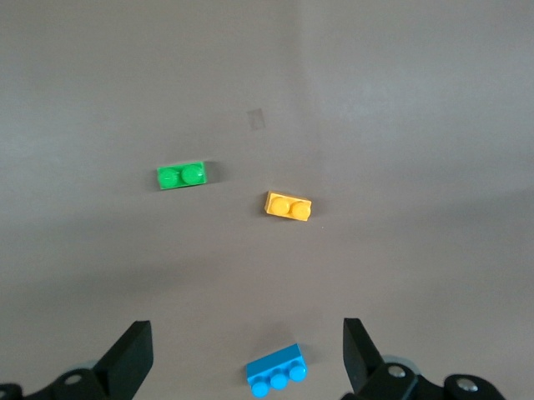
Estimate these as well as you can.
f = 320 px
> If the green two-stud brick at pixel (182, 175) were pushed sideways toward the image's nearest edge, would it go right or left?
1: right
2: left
2
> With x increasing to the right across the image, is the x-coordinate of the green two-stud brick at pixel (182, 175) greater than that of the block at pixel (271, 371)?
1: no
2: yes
1
